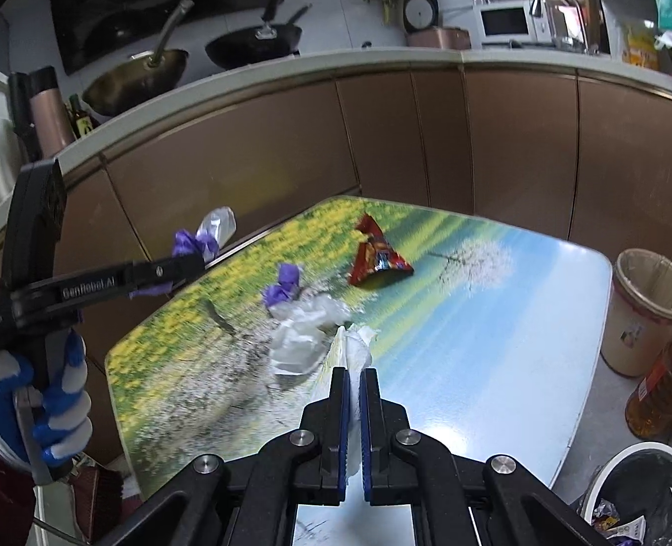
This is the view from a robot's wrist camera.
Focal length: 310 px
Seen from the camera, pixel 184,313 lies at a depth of 0.455m.
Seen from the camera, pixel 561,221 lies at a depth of 0.902m.
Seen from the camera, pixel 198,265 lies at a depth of 0.212m.
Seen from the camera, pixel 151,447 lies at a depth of 0.251m.
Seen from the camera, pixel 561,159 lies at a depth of 0.790m.
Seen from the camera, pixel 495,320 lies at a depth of 0.290m.
